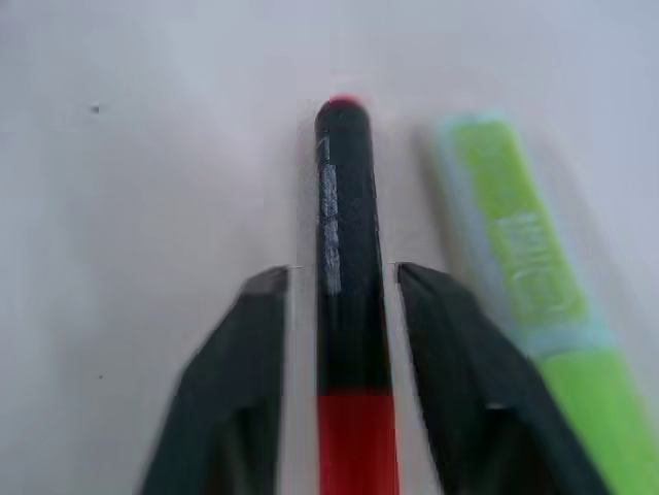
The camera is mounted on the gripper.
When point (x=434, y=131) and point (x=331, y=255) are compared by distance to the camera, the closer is point (x=331, y=255).
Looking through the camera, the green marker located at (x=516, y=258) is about 11.2 cm away.
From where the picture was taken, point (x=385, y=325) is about 10.7 cm away.
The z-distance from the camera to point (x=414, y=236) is 12.8 cm.
